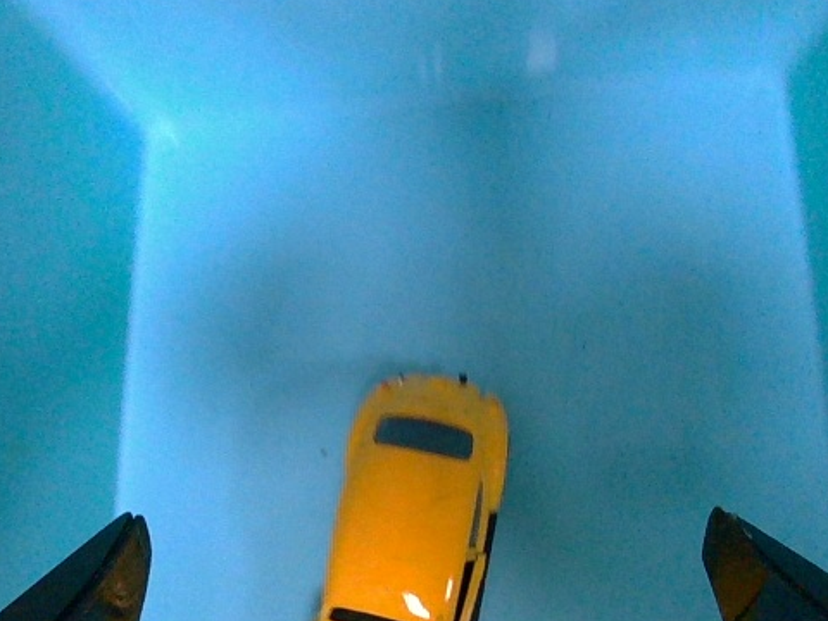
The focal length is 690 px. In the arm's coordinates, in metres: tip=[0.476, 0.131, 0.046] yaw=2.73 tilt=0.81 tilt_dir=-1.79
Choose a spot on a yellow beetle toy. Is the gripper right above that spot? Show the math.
Yellow beetle toy: at (407, 563)
Where the gripper would land: (440, 538)
Error right in the image ≈ -0.008 m
Error up in the image ≈ -0.006 m
Image right, in the arm's axes = (cos(yaw), sin(yaw)) = (cos(2.73), sin(2.73)) = (-0.916, 0.400)
Image up, in the arm's axes = (-sin(yaw), cos(yaw)) = (-0.400, -0.916)
Move = error right × image right + error up × image up = -0.008 × (-0.916, 0.400) + (-0.006) × (-0.400, -0.916) = (0.010, 0.002) m
Goal = tip + move = (0.476, 0.131) + (0.010, 0.002) = (0.486, 0.133) m
Length of the move = √(0.010² + 0.002²) = 0.010 m
Lined up (within 0.02 m)? 0.010 < 0.02, so yes
